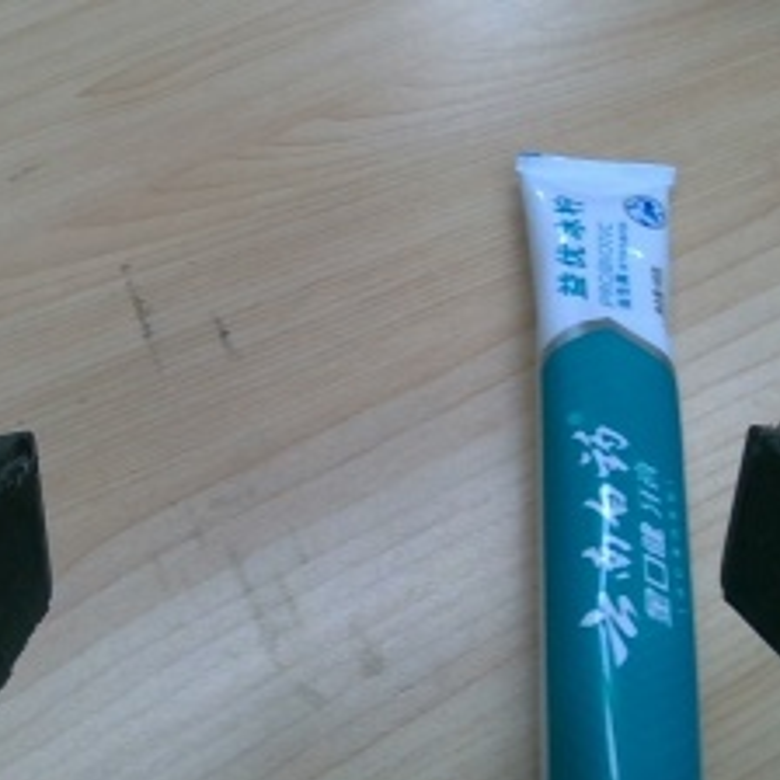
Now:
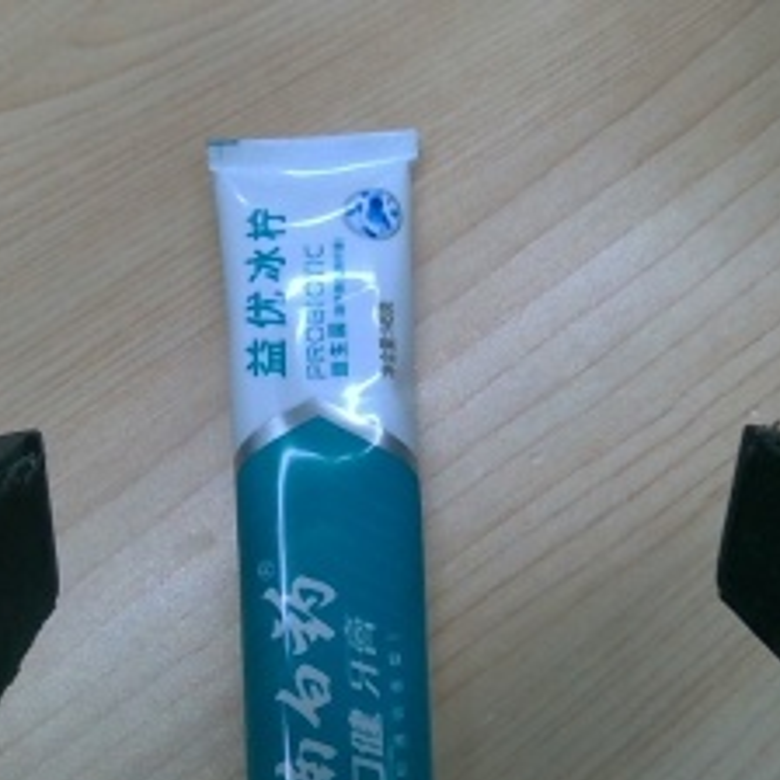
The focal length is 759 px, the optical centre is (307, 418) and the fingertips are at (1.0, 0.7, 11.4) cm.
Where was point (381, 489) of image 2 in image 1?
[657, 386]
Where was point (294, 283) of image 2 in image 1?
[591, 243]
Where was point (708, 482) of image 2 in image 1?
out of view
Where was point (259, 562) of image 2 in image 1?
[569, 414]
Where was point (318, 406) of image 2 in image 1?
[612, 322]
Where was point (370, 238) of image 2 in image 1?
[645, 226]
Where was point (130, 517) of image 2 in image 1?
[431, 400]
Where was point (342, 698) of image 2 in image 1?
[635, 512]
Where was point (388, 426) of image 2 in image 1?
[660, 346]
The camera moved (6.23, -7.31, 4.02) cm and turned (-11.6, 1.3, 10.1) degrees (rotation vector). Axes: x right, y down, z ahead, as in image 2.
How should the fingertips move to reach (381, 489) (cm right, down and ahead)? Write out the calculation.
Same point in image 1: (657, 386)
Lens distortion: small
With the camera's turn undone = (657, 386) rotated by (11.6, -1.3, -10.1) degrees = (624, 168)
Parallax in y = 168 - 489 = -321 px
Pixels from centre = 168 - 418 = -250 px
Depth = (focal length * move down - pixels from centre * move ahead) / parallax = (759 * (-7.31) - (-250) * 4.02) / (-321) = (-5548.29 - (-1005)) / (-321) = -4543.29 / (-321) = 14.2 cm
Right of the camera = (x - centre x) * depth / focal length = (381 - 307) * 14.2 / 759 = 1.4 cm
Down from the camera = (y - centre y) * depth / focal length = (489 - 418) * 14.2 / 759 = 1.3 cm
From the fingertips = (right, down, depth) - fingertips = (1.4, 1.3, 14.2) - (1.0, 0.7, 11.4) = (0.4, 0.6, 2.8) cm
Would closing now pinch that exact spot? no
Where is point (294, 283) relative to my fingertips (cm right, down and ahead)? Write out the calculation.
Same point in image 1: (591, 243)
Lens distortion: small
With the camera's turn undone = (591, 243) rotated by (11.6, -1.3, -10.1) degrees = (541, 23)
Parallax in y = 23 - 283 = -260 px
Pixels from centre = 23 - 418 = -395 px
Depth = (focal length * move down - pixels from centre * move ahead) / parallax = (759 * (-7.31) - (-395) * 4.02) / (-260) = (-5548.29 - (-1587.9)) / (-260) = -3960.39 / (-260) = 15.2 cm
Right of the camera = (x - centre x) * depth / focal length = (294 - 307) * 15.2 / 759 = -0.3 cm
Down from the camera = (y - centre y) * depth / focal length = (283 - 418) * 15.2 / 759 = -2.7 cm
From the fingertips = (right, down, depth) - fingertips = (-0.3, -2.7, 15.2) - (1.0, 0.7, 11.4) = (-1.3, -3.4, 3.8) cm
Would closing now pinch that exact spot? no
